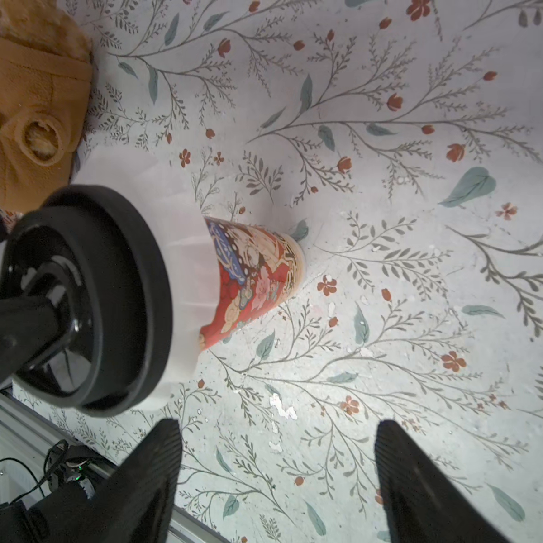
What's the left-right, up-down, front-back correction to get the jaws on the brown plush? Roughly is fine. Your fingertips get to the brown plush if you move the hand 26 cm to the left, 14 cm up and 32 cm forward.
